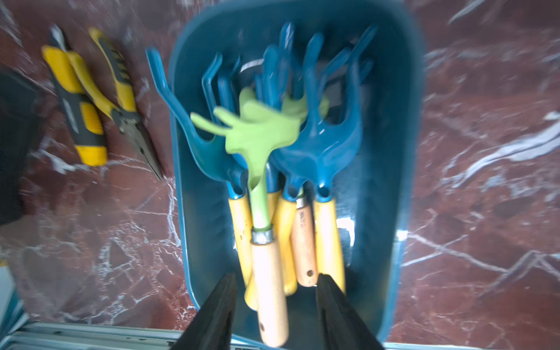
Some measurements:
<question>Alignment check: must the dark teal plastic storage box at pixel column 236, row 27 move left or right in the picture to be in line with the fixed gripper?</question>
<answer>right</answer>
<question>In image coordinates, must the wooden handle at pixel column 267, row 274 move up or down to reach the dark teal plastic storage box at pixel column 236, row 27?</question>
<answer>up</answer>
